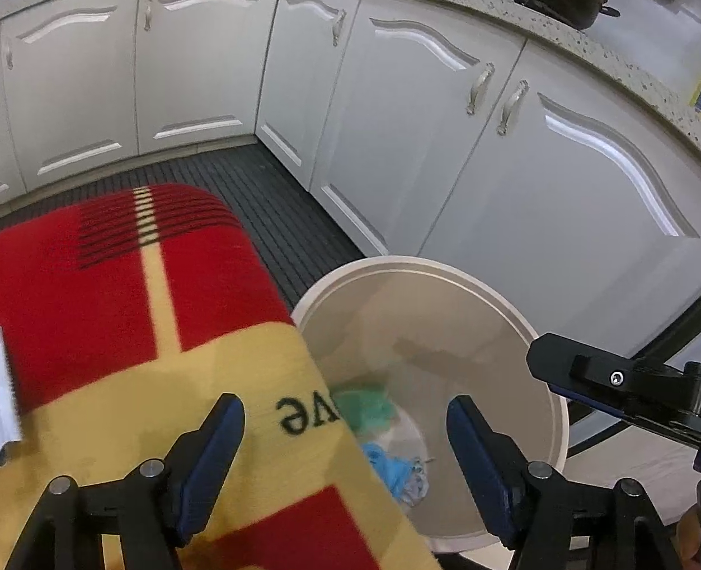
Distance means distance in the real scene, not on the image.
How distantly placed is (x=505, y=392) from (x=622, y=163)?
36.8 centimetres

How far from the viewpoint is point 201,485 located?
0.072 meters

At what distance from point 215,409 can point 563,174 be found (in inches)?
21.81

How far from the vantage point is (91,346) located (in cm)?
13.1

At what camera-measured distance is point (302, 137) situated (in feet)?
3.318

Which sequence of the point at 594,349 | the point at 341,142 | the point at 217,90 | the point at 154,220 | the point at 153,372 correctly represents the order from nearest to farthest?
the point at 594,349 < the point at 153,372 < the point at 154,220 < the point at 341,142 < the point at 217,90

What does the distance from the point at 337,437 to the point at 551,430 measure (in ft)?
0.784

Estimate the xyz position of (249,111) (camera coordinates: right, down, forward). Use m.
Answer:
(-0.384, -0.680, 1.177)

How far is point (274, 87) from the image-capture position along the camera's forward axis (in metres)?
1.054

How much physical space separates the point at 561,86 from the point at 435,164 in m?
0.311

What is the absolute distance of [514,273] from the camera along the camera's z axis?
57.7cm

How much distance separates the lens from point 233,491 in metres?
0.112

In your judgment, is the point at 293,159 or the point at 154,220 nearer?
the point at 154,220

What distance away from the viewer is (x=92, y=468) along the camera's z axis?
97 millimetres

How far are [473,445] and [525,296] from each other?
56.0cm

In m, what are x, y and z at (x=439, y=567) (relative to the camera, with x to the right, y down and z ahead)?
(0.042, 0.128, 0.115)

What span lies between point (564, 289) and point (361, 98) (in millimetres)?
618

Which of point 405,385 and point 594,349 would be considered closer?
point 594,349

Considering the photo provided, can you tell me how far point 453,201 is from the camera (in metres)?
0.645

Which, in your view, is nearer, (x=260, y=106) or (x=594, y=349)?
(x=594, y=349)

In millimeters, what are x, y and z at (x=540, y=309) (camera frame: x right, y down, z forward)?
(339, 37, 548)

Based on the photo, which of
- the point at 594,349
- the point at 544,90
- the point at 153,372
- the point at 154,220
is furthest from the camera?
the point at 544,90

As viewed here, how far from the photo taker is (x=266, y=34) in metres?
0.955
